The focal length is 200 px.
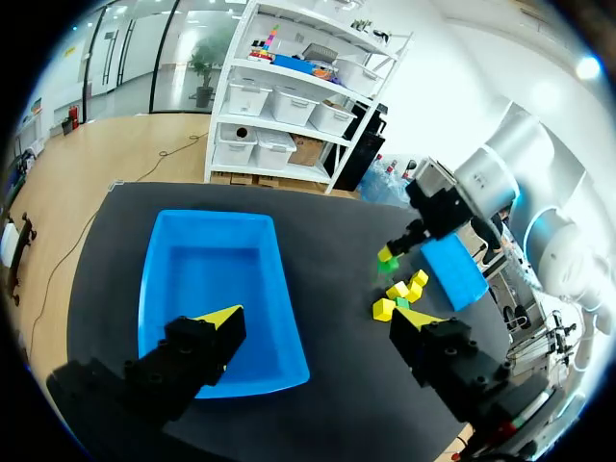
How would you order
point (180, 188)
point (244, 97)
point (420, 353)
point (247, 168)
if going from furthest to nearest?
point (247, 168), point (244, 97), point (180, 188), point (420, 353)

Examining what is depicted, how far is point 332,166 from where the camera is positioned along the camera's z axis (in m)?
1.925

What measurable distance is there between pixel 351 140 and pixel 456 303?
1492mm

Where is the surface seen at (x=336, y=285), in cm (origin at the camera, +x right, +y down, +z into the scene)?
(3.3, 8.8, 34.7)

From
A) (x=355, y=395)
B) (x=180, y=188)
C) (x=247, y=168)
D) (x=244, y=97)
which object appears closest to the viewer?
(x=355, y=395)

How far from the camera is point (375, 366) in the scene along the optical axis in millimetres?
266

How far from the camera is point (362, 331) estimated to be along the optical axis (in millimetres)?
303

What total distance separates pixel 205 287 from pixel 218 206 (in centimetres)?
16.9

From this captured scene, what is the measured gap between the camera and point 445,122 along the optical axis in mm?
2133

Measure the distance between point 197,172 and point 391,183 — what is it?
171.0cm

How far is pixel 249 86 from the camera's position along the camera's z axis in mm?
999

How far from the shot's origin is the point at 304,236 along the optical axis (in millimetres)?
394

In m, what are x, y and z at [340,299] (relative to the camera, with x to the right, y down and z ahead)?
(0.039, 0.109, 0.330)

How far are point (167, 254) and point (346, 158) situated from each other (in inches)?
65.17

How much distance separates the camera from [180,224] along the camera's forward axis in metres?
0.240

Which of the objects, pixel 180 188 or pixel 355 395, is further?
pixel 180 188

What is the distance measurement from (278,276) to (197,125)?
2.545 metres

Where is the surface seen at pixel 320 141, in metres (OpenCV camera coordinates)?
(0.032, -0.795, 1.598)

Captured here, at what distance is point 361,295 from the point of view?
354 mm

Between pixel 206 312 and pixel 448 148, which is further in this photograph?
pixel 448 148

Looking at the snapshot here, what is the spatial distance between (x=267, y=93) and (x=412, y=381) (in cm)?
153.7

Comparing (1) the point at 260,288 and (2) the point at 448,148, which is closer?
(1) the point at 260,288

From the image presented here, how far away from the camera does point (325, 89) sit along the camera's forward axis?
1500 millimetres
